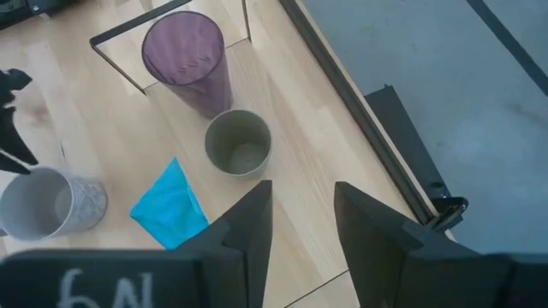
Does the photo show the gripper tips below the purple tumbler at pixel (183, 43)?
Yes.
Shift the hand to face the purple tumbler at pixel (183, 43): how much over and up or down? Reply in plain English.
Getting the TCP in line with the purple tumbler at pixel (183, 43) takes 12.0 centimetres left and 6.1 centimetres up.
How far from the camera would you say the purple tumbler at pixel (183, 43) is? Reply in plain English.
The camera sees the purple tumbler at pixel (183, 43) at a depth of 34.1 centimetres.
